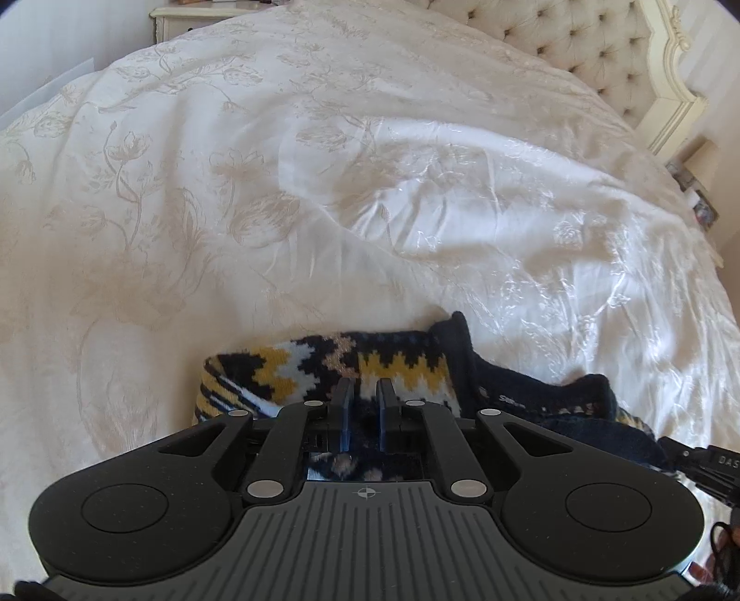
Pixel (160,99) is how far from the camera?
292 mm.
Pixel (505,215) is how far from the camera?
349 mm.
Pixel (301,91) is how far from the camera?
398 mm.
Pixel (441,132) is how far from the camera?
408 mm.
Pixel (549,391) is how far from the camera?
251 mm.
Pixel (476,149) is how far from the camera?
422 mm.
